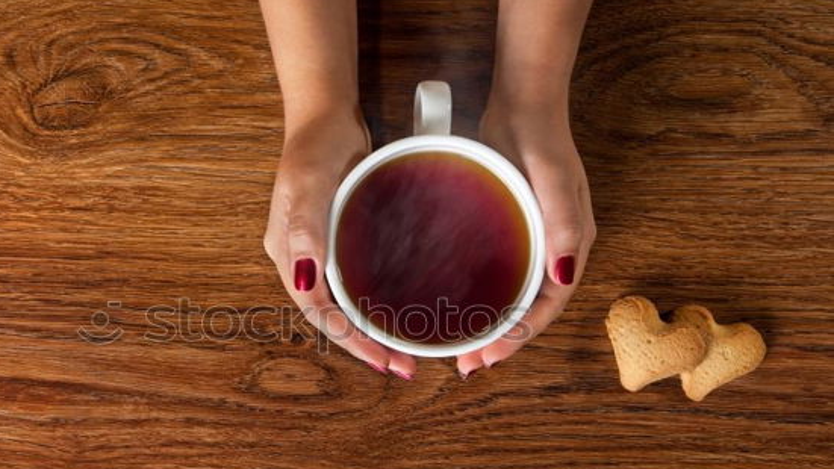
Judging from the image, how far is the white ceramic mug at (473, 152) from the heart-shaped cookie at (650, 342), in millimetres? 156 millimetres
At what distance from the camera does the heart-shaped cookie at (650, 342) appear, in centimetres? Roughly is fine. 76 centimetres
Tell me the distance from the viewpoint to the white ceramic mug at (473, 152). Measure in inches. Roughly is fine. 27 inches
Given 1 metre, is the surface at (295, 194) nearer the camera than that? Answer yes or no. yes
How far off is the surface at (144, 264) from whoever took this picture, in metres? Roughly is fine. 0.80 metres
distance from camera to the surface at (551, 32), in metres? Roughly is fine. 0.75 metres
